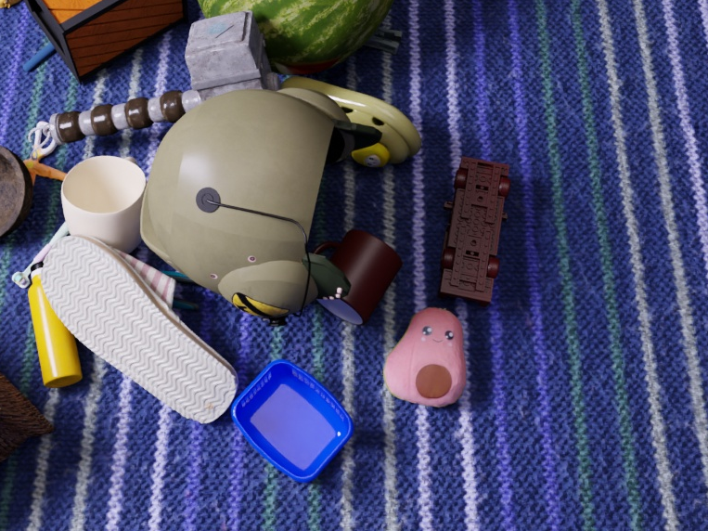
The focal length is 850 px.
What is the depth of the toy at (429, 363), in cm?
93.5
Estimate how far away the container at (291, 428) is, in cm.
91.1
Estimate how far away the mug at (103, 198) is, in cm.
100.6
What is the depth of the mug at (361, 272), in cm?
97.5
